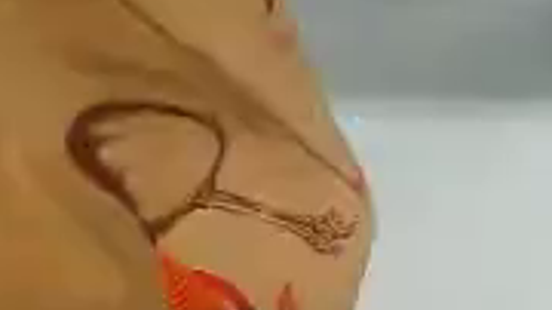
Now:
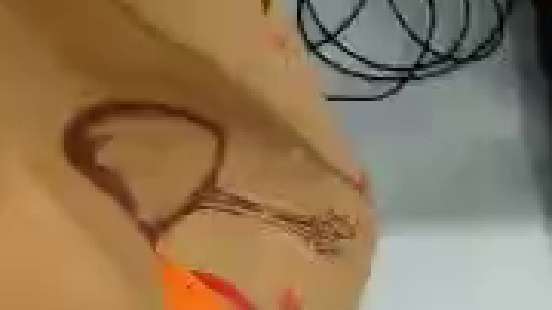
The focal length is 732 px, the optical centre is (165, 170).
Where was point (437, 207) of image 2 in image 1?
[482, 81]
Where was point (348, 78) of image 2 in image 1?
out of view
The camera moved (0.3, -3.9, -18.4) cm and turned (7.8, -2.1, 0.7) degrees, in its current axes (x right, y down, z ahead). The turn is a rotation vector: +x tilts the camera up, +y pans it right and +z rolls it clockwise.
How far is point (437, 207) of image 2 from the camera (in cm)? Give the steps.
Match in image 1: (482, 81)
Lens distortion: small
Corrected for the turn = (482, 81) rotated by (-7.8, 2.1, -0.7) degrees = (511, 176)
Shift in x = 511 − 437 = 74 px
Pixels from centre = 511 − 165 = 346 px
Depth = (focal length × move right − pixels from centre × move ahead) ÷ shift = (732 × 0.3 − 346 × (-18.4)) ÷ 74 = (219.6 − (-6366.4)) ÷ 74 = 6586 ÷ 74 = 89.0 cm
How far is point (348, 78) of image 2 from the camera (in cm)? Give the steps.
Match in image 1: out of view, so can't triangulate
Estimated depth ≈ 96.2 cm
